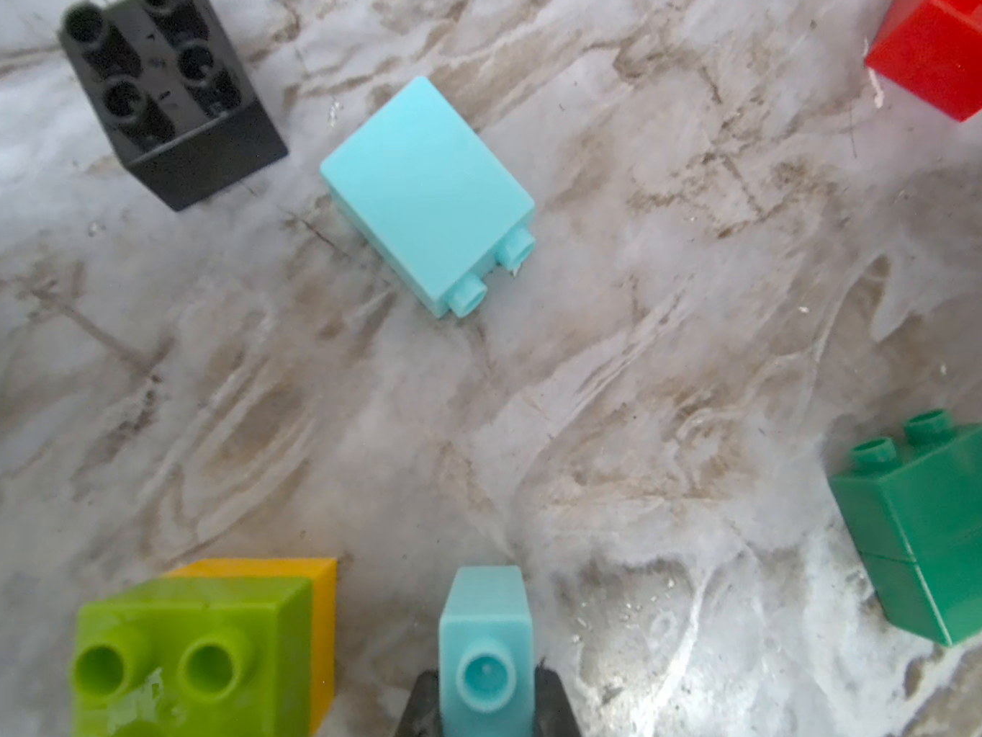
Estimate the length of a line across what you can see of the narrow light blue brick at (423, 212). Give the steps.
Actual span ≈ 3.3 cm
Edges: (379, 252), (491, 152)
Span in the image = sqrt((491 - 379)^2 + (252 - 152)^2) = 150 px
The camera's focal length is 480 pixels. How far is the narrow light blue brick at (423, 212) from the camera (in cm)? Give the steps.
Depth = focal length * actual span / span in the image = 480 * 3.3 / 150 = 10.6 cm
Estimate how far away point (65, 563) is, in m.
0.113
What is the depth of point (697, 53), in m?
0.129
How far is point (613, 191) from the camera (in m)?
0.126
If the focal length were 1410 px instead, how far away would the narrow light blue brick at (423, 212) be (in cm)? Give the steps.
Depth = focal length * actual span / span in the image = 1410 * 3.3 / 150 = 31.0 cm
